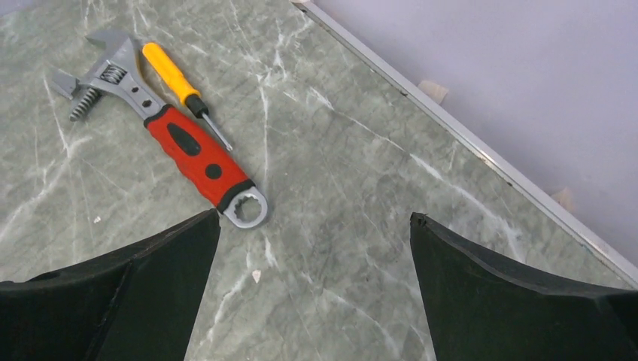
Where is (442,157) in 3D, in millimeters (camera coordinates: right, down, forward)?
(99, -18, 274)

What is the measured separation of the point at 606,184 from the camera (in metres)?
0.24

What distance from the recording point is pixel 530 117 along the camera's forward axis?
260mm

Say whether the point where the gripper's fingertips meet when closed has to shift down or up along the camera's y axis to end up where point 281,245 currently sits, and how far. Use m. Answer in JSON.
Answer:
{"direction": "down", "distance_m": 0.031}

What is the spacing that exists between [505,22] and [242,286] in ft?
0.86

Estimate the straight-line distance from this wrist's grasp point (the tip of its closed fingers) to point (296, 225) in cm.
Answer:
10.3

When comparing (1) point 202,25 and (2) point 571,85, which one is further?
(1) point 202,25

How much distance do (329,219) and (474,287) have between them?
0.17 m

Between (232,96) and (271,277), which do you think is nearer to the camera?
(271,277)

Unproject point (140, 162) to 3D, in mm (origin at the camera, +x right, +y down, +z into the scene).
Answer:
(-154, -13, 271)

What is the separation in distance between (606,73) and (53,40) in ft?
1.55

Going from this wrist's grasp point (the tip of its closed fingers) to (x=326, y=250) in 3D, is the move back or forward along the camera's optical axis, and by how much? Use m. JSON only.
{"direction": "forward", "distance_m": 0.092}

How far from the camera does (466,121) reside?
316 mm

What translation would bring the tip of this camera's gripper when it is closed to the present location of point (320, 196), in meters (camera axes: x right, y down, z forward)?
(0.003, -0.005, 0.110)

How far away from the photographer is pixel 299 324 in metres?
0.22

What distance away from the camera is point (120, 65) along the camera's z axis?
298 mm

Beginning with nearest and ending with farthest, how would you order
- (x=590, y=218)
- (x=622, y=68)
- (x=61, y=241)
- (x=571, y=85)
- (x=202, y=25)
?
(x=622, y=68) < (x=571, y=85) < (x=61, y=241) < (x=590, y=218) < (x=202, y=25)

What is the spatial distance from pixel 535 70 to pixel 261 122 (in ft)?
0.71

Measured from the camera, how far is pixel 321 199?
10.15 inches

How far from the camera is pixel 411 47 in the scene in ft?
1.03

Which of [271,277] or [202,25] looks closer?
[271,277]

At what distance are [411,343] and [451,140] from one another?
0.17m

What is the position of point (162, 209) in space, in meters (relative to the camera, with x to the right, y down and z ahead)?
(-0.127, 0.024, 0.255)

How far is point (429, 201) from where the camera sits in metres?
0.26

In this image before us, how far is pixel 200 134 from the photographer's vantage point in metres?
0.26

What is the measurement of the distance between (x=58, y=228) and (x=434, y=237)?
0.28 m

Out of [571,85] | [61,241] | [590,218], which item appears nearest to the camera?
[571,85]
